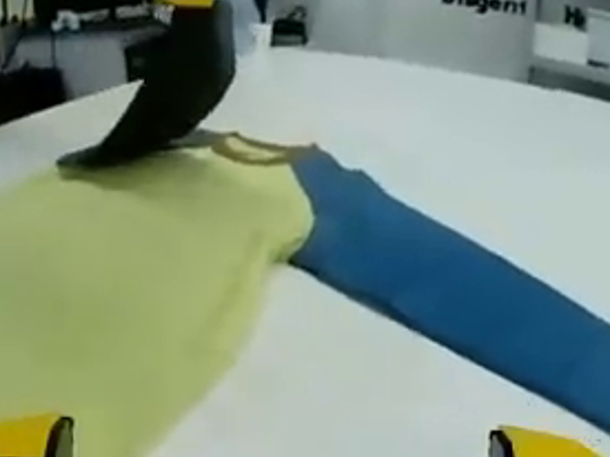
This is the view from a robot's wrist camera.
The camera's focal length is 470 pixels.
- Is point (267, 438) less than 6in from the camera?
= no
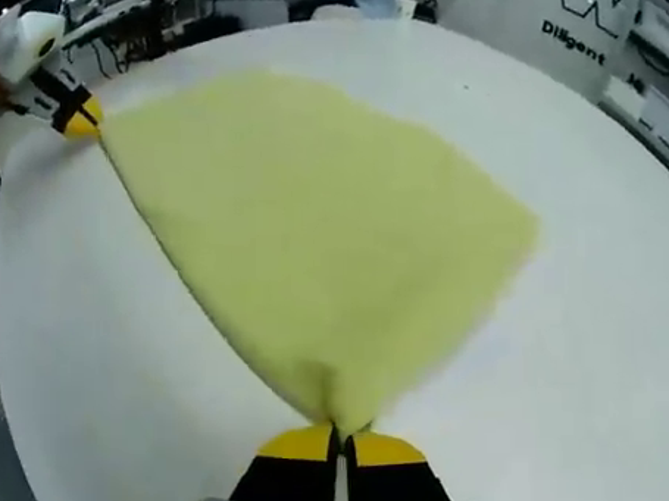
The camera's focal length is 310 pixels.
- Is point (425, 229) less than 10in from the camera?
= yes
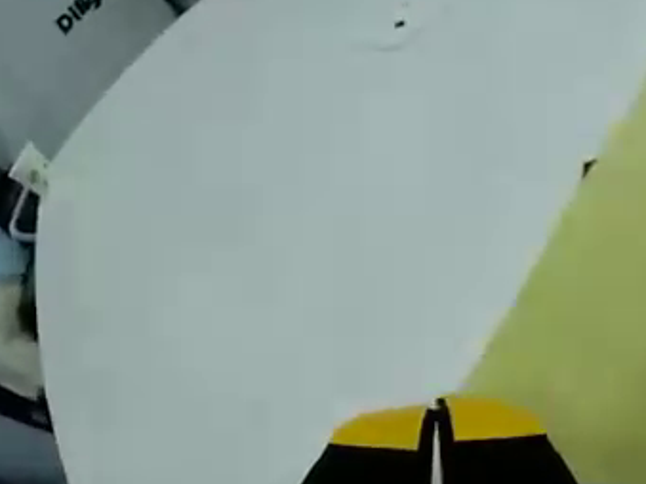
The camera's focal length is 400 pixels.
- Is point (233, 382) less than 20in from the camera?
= yes
